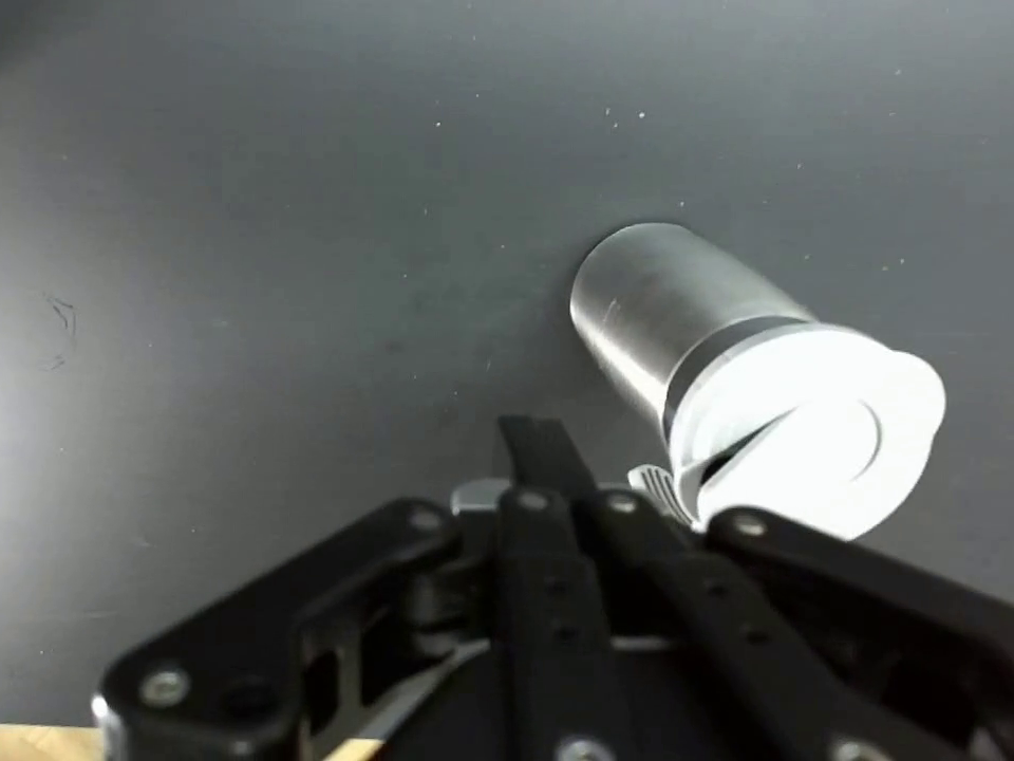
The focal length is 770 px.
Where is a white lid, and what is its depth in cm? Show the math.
Pixel: (834, 397)
Edge pixels: (674, 420), (931, 438)
Apparent size = √((931 − 674)² + (438 − 420)²) = 258 px
Physical size ≈ 8.7 cm
Distance = focal length × physical size / apparent size = 770 × 8.7 / 258 = 26.0 cm
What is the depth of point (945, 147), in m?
0.462
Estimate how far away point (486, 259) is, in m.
0.501
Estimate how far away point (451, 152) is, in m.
0.480
